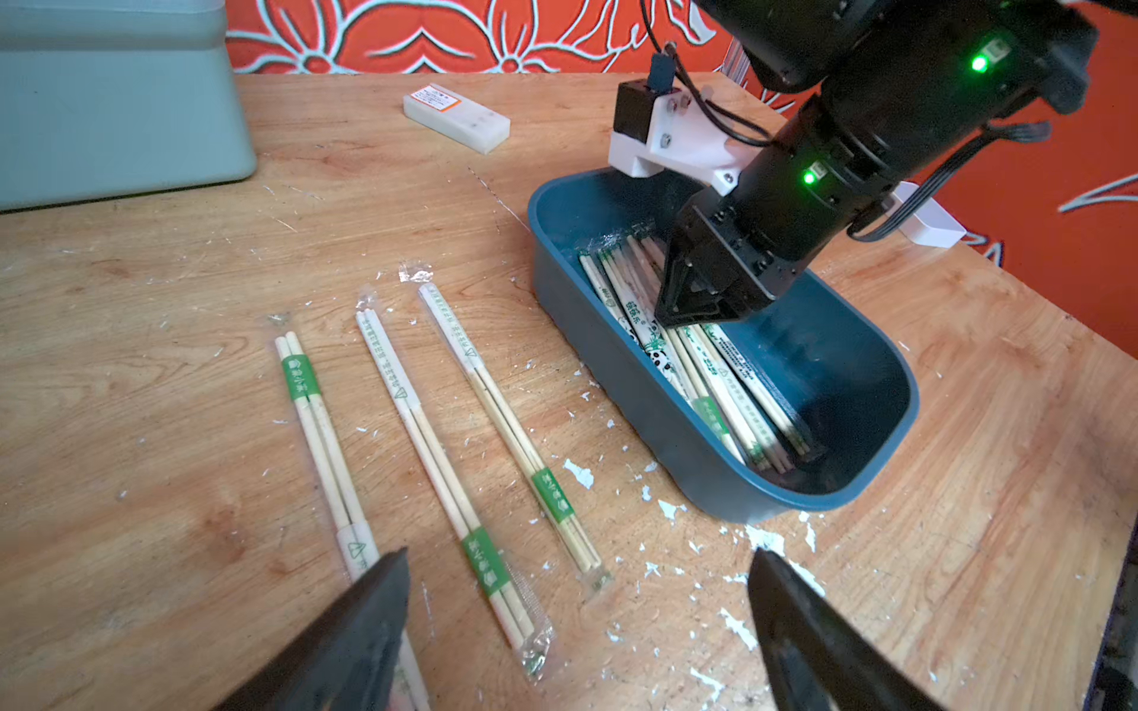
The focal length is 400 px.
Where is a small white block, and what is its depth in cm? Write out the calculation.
Location: (436, 107)
Edge pixels: (409, 94), (504, 140)
Apparent span = sqrt((504 - 409)^2 + (140 - 94)^2) = 106 px
Real span ≈ 10.4 cm
Distance from the camera = focal length * real span / apparent span = 400 * 10.4 / 106 = 39.2 cm
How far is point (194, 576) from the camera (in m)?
0.16
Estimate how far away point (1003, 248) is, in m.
0.55
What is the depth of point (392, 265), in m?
0.29
